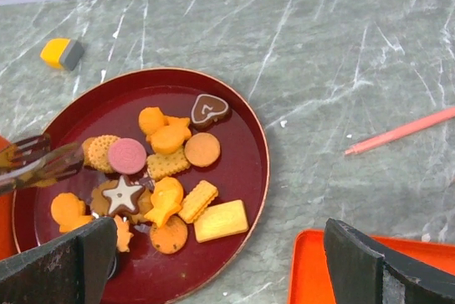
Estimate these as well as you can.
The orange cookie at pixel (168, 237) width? About 4.0 centimetres
